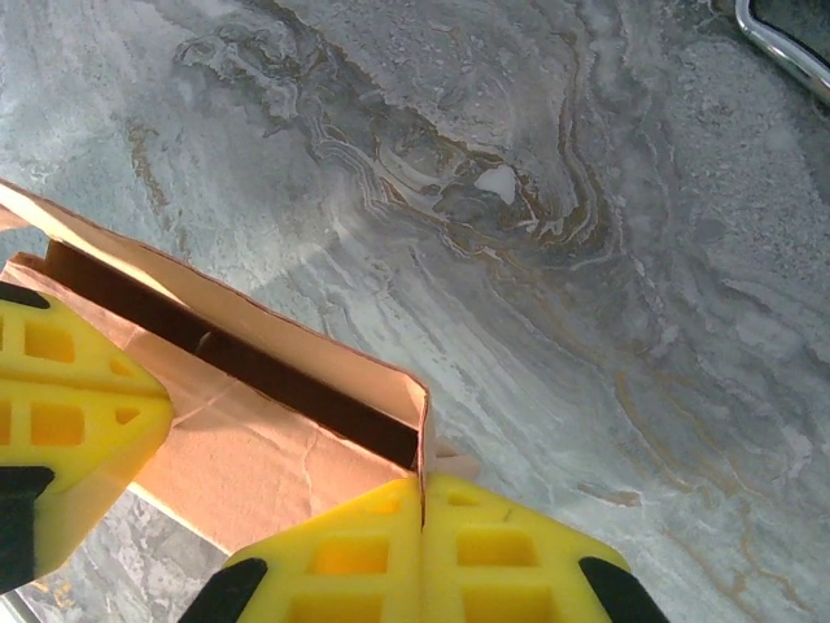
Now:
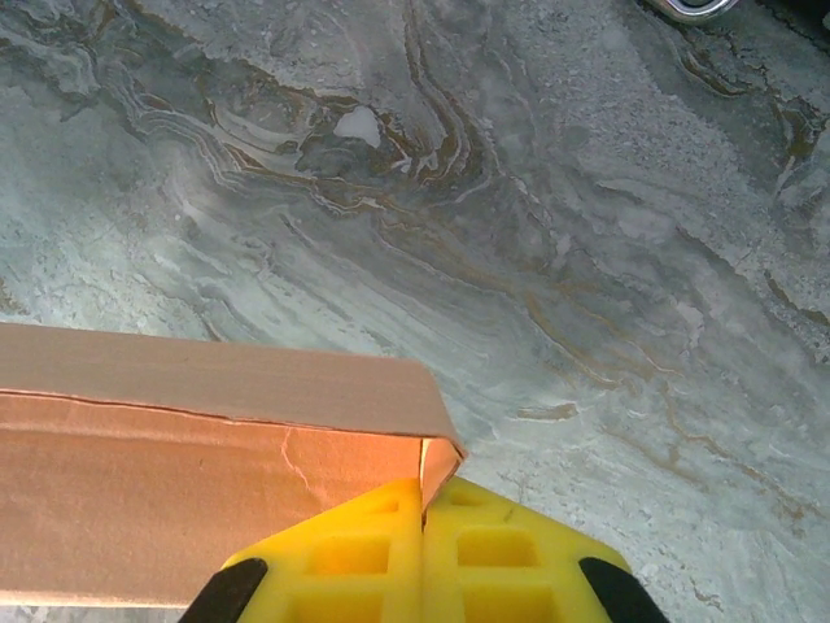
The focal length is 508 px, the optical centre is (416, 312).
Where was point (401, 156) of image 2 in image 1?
[529, 216]
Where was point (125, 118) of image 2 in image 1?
[309, 142]
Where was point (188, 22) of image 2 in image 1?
[378, 72]
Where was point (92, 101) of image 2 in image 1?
[289, 125]
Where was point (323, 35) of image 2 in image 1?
[487, 97]
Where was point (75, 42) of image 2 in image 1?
[290, 77]
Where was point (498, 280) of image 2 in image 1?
[592, 353]
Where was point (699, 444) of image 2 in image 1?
[773, 583]
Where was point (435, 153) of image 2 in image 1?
[562, 220]
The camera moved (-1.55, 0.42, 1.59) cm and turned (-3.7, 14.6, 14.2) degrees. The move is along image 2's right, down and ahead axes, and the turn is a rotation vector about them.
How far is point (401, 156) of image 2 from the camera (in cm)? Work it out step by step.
In image 1: (529, 216)
Lens distortion: small
With the camera's turn undone = (529, 216) rotated by (3.7, -14.6, -14.2) degrees = (369, 175)
Shift in x = 369 - 401 = -32 px
Pixels from centre = 369 - 416 = -47 px
Depth = (focal length × move right - pixels from centre × move ahead) / shift = (508 × (-1.55) - (-47) × 1.59) / (-32) = (-787.4 - (-74.73)) / (-32) = -712.67 / (-32) = 22.3 cm
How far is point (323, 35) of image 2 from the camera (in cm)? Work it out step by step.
In image 1: (487, 97)
Lens distortion: small
With the camera's turn undone = (487, 97) rotated by (3.7, -14.6, -14.2) degrees = (297, 60)
Shift in x = 297 - 323 = -26 px
Pixels from centre = 297 - 416 = -119 px
Depth = (focal length × move right - pixels from centre × move ahead) / shift = (508 × (-1.55) - (-119) × 1.59) / (-26) = (-787.4 - (-189.21)) / (-26) = -598.19 / (-26) = 23.0 cm
